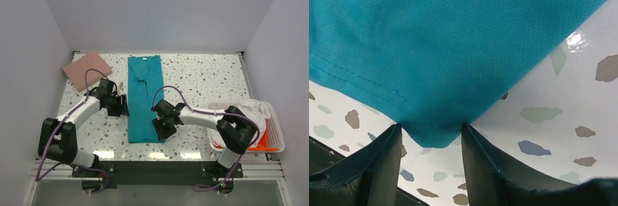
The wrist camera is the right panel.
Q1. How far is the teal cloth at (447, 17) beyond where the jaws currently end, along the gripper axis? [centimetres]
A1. 1.8 centimetres

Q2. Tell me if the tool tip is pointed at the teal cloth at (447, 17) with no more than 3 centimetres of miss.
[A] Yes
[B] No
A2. B

